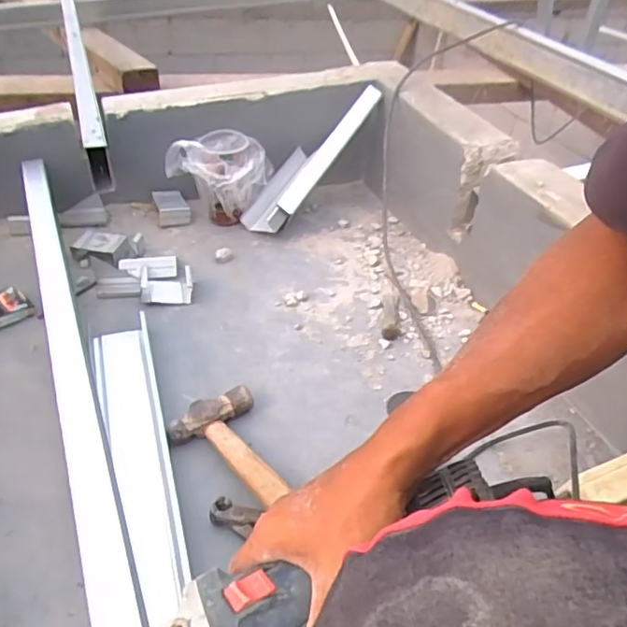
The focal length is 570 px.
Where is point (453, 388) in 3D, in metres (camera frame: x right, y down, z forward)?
(0.089, 0.047, 0.359)

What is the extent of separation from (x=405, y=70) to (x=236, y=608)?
42.71 inches

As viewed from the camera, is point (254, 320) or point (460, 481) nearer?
point (460, 481)

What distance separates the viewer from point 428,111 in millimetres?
1004

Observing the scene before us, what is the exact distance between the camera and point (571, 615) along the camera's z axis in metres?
0.140

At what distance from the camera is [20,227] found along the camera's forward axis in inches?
38.32

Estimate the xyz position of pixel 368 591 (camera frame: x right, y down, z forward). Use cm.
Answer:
(1.6, 8.2, 16.7)

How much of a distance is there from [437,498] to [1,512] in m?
0.469

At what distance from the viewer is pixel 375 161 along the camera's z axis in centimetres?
120.6

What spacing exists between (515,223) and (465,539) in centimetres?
73.1

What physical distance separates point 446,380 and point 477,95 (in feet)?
7.033

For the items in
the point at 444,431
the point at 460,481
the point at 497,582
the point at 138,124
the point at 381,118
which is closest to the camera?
the point at 497,582

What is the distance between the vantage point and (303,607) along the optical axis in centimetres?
35.0

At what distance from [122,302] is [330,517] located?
62.6cm

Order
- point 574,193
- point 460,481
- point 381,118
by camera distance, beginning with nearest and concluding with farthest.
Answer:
point 460,481, point 574,193, point 381,118

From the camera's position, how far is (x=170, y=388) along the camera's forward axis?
751 millimetres

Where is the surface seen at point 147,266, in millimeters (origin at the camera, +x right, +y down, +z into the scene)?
(-265, -74, 900)

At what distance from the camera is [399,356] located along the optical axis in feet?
2.689

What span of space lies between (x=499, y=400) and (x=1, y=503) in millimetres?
533

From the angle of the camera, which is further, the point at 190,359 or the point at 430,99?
the point at 430,99

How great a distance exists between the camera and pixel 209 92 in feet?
3.433

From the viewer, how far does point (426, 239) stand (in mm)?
1047

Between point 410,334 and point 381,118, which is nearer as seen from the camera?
point 410,334
